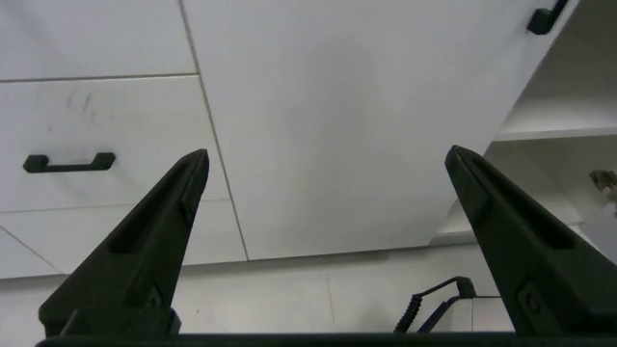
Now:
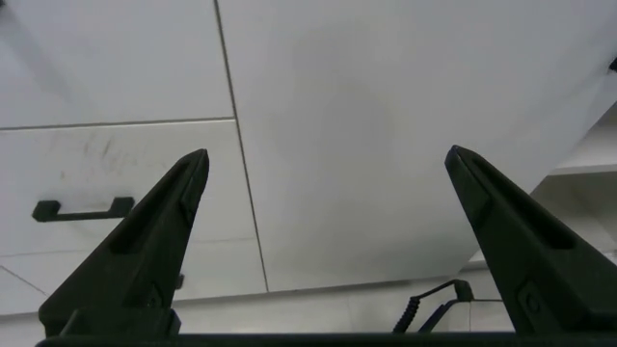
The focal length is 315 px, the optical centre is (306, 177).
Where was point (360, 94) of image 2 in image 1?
[304, 52]
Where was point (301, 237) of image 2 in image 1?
[270, 198]
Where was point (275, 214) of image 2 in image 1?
[243, 172]
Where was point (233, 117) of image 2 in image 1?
[196, 72]
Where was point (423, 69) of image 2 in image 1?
[358, 28]
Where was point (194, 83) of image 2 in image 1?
[158, 39]
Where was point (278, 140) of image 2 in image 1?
[237, 96]
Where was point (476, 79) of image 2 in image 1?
[408, 38]
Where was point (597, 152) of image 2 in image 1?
[545, 121]
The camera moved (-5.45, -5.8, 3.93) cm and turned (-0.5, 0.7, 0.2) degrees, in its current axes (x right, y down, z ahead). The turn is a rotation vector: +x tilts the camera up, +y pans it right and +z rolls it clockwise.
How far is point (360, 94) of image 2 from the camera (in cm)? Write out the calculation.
Match in image 1: (304, 52)
Lens distortion: small
Corrected for the turn = (304, 52) rotated by (0.5, -0.7, -0.2) degrees = (300, 49)
Shift in x = 300 - 360 = -60 px
Pixels from centre = 300 - 306 = -6 px
Depth = (focal length * move right - pixels from centre * move ahead) / shift = (315 * (-5.45) - (-6) * 3.93) / (-60) = (-1716.75 - (-23.58)) / (-60) = -1693.17 / (-60) = 28.2 cm
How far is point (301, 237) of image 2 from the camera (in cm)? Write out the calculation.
Match in image 1: (270, 198)
Lens distortion: small
Corrected for the turn = (270, 198) rotated by (0.5, -0.7, -0.2) degrees = (266, 195)
Shift in y = 195 - 237 = -42 px
Pixels from centre = 195 - 177 = 18 px
Depth = (focal length * move down - pixels from centre * move ahead) / shift = (315 * (-5.8) - 18 * 3.93) / (-42) = (-1827 - 70.74) / (-42) = -1897.74 / (-42) = 45.2 cm
